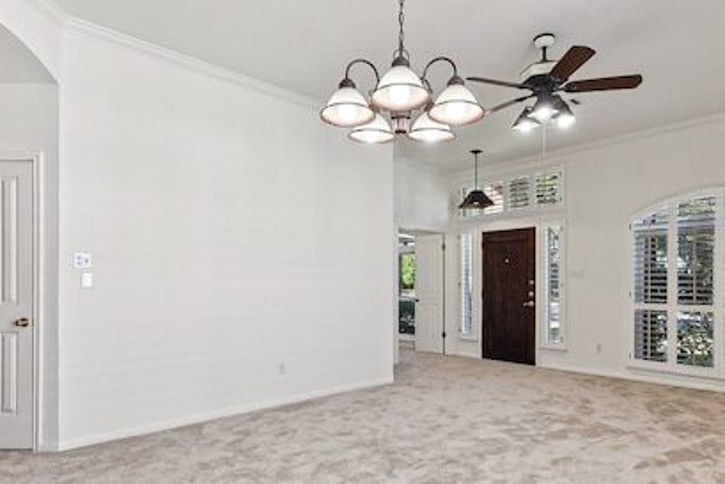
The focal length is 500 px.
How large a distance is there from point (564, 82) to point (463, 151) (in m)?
3.48

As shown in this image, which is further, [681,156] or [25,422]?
[681,156]

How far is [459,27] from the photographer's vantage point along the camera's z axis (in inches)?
147

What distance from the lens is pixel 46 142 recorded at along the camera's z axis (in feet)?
12.3

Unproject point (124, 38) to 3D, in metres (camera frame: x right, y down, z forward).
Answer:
(-1.83, -1.55, 4.05)

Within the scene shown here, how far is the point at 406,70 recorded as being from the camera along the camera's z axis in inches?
91.5

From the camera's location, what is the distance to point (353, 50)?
4.17 metres

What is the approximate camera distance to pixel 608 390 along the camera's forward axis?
17.7 feet

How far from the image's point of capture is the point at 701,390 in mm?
5367

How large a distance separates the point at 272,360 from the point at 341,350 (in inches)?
35.3

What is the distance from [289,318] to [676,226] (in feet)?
15.3

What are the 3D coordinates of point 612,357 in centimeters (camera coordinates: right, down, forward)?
(327, 151, 628)

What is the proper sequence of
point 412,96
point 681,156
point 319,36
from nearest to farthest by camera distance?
point 412,96, point 319,36, point 681,156

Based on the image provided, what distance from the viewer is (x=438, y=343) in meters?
8.43

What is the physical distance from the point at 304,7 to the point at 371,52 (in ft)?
2.51

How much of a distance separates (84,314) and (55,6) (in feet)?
7.06

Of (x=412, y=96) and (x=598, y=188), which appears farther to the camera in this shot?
(x=598, y=188)

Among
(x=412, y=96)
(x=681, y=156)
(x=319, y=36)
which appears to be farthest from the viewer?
(x=681, y=156)

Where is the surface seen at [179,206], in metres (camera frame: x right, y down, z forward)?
(-1.54, -0.28, 4.30)

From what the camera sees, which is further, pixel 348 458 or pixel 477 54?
pixel 477 54

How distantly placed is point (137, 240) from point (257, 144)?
1478 millimetres

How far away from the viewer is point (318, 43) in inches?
161

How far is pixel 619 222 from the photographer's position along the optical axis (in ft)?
20.9
